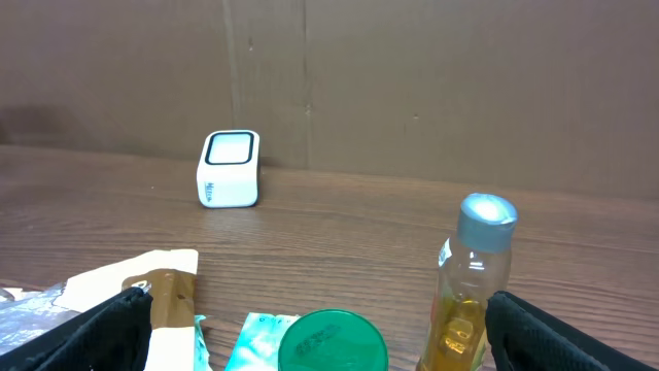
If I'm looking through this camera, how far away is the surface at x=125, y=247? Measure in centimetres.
42.5
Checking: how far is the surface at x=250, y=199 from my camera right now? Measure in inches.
20.3
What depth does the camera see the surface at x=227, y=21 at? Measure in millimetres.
576
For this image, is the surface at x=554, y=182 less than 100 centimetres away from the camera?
Yes.
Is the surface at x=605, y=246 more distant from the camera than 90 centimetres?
No.
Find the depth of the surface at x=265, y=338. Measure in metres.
0.272
